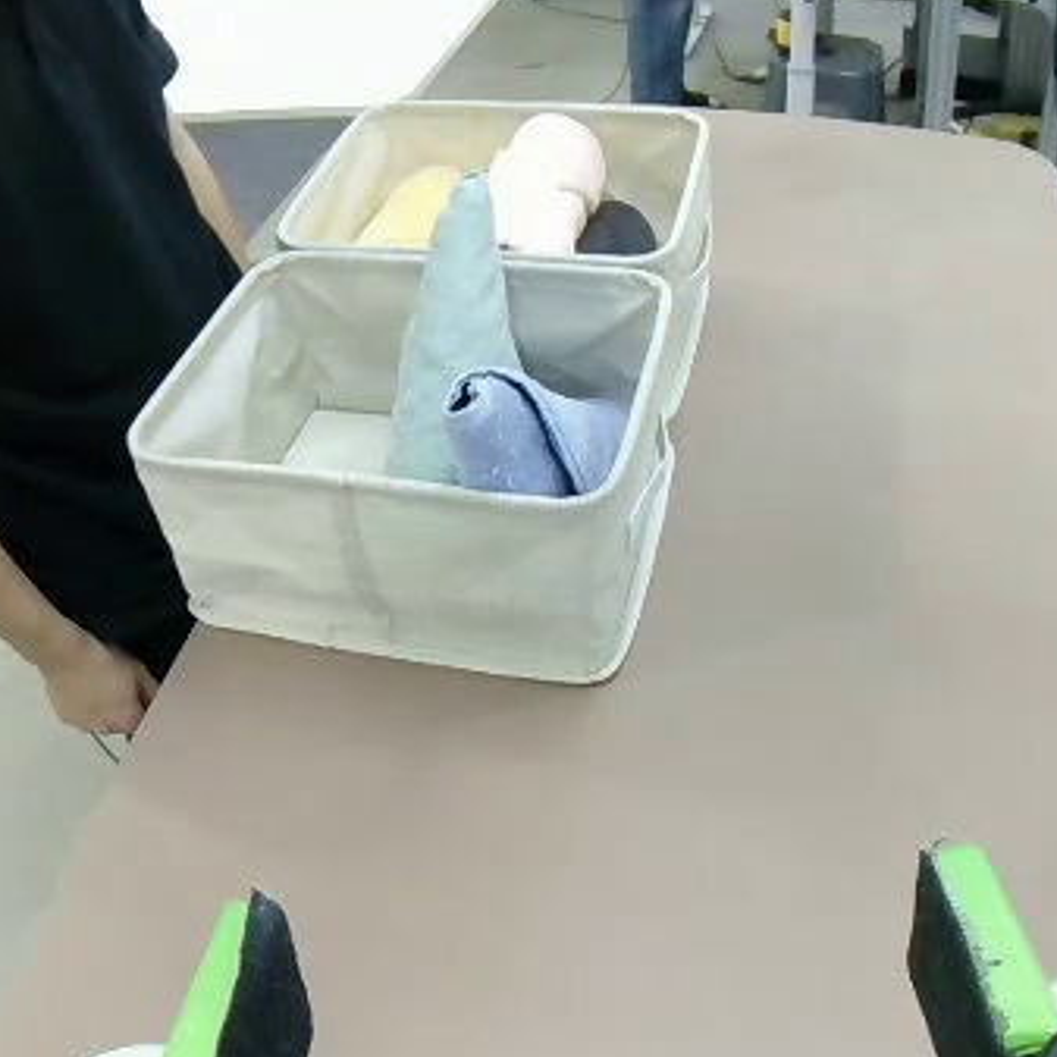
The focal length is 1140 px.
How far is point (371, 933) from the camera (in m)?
0.555
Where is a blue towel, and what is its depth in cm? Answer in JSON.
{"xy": [534, 440], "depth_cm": 57.0}
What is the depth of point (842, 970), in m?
0.514
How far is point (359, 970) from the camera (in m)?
0.543
